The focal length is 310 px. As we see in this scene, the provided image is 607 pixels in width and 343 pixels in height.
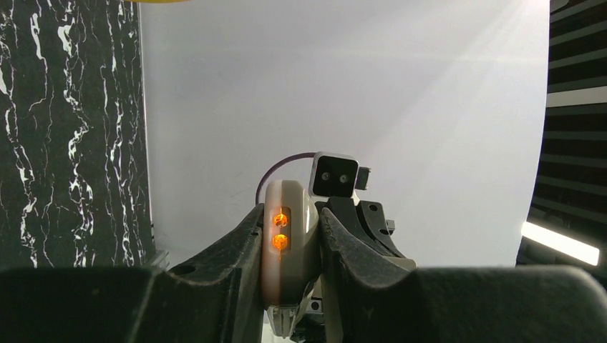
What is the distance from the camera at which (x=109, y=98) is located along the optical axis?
0.527 m

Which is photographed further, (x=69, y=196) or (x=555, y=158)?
(x=555, y=158)

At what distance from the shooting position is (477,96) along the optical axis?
29.44 inches

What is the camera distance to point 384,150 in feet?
2.509

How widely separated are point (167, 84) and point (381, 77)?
510mm

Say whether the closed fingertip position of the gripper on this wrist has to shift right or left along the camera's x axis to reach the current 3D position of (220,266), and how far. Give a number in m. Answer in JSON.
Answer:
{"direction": "left", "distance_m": 0.017}

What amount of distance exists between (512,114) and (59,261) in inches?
37.66

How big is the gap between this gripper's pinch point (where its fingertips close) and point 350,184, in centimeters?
16.9

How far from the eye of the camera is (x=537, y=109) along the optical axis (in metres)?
0.759

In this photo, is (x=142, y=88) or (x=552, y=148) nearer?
(x=142, y=88)

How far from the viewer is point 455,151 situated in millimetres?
770

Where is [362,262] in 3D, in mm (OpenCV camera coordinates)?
(17, 23, 81)

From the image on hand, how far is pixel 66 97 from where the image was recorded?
41.7cm

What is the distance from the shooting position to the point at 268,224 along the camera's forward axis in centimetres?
11.3

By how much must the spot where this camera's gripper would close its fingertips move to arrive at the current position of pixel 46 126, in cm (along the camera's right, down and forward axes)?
(-31.3, -7.9, 23.4)

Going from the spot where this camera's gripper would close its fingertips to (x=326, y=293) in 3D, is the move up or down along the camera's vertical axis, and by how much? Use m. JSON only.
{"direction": "down", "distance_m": 0.024}

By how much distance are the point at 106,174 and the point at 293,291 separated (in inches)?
20.78

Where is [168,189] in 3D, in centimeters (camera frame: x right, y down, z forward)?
(-32.1, 3.6, 76.8)

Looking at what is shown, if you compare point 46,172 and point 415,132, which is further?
point 415,132

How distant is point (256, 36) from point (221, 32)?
0.082 m

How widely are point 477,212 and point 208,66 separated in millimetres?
772

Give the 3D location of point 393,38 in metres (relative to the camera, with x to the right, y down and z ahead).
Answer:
(0.225, -0.320, 0.724)

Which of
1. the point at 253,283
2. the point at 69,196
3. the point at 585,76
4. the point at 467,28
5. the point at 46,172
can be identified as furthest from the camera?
the point at 585,76

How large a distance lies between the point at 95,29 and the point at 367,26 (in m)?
0.551

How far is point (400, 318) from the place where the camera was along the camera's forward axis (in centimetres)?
4.3

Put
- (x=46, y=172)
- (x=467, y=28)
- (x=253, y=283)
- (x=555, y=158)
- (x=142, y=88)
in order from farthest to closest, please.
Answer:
(x=555, y=158)
(x=467, y=28)
(x=142, y=88)
(x=46, y=172)
(x=253, y=283)

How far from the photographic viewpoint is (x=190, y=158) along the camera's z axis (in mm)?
757
